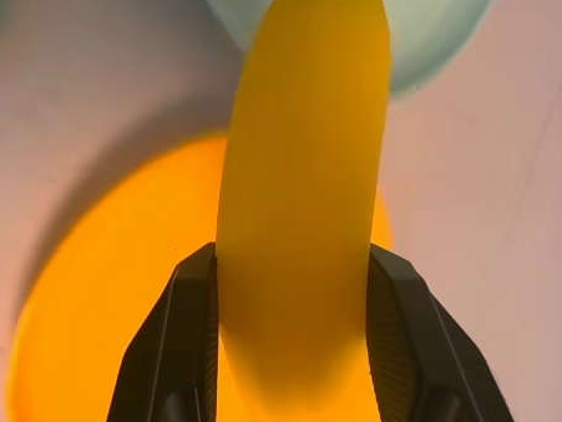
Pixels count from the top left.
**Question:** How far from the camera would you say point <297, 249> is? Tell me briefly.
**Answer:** Measured from the camera, point <297, 249> is 10.9 cm away.

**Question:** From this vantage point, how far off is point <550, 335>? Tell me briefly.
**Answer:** Point <550, 335> appears at a camera distance of 44.3 cm.

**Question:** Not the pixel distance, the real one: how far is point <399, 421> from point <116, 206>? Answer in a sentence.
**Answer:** The real-world distance between point <399, 421> and point <116, 206> is approximately 13.3 cm.

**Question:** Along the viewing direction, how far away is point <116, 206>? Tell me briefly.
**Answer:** The camera depth at point <116, 206> is 18.4 cm.

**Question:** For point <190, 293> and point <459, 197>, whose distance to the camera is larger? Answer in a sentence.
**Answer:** Seen from the camera, of point <190, 293> and point <459, 197> the further one is point <459, 197>.

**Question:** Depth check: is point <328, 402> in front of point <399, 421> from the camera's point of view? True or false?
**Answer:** false

